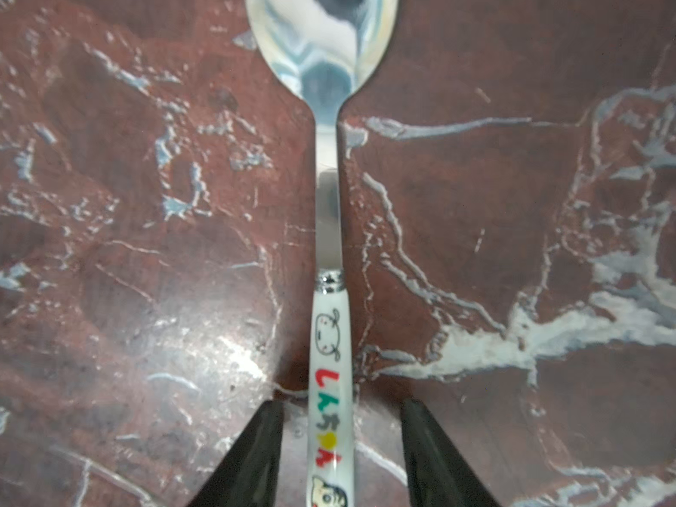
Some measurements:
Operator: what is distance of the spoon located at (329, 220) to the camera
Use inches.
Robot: 3.3 in.
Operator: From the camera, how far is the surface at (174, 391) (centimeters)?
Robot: 9.9 cm.
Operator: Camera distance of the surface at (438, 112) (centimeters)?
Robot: 8.1 cm.
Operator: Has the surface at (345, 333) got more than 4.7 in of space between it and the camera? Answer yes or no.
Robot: No.
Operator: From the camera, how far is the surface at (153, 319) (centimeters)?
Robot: 9.5 cm.
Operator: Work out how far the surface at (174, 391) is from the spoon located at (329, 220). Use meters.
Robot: 0.076 m.
